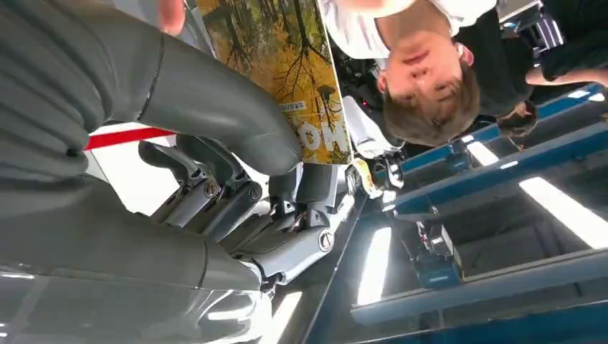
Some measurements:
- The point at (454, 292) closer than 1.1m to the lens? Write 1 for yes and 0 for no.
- 0
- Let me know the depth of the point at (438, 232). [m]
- roughly 2.03m
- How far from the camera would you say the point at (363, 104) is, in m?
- roughly 1.92m
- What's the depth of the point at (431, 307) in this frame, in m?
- roughly 2.29m
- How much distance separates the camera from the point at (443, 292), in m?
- roughly 2.24m
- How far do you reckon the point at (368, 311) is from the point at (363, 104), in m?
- roughly 1.63m
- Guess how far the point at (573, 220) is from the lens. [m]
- roughly 2.18m
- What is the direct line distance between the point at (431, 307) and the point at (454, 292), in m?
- roughly 0.20m
